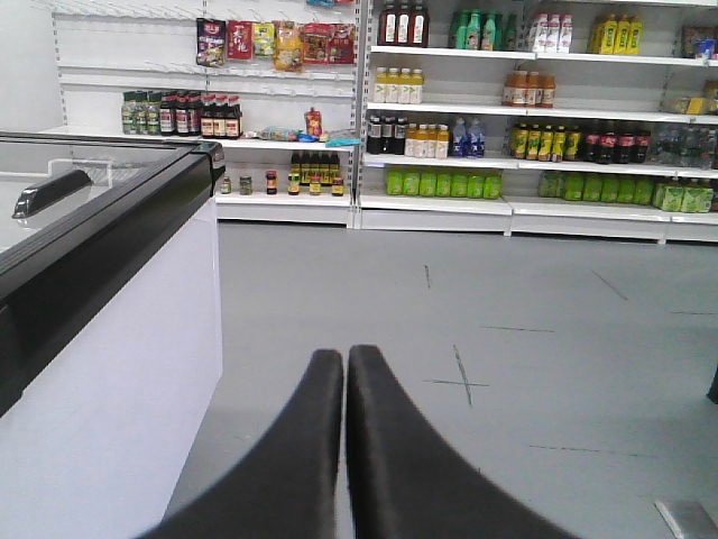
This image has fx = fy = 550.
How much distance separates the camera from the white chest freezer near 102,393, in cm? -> 60.1
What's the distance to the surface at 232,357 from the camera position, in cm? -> 185.9
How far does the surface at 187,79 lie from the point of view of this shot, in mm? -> 3326
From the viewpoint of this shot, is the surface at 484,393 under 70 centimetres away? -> No
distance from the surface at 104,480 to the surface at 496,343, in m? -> 1.613
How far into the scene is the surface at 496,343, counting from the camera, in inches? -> 79.2
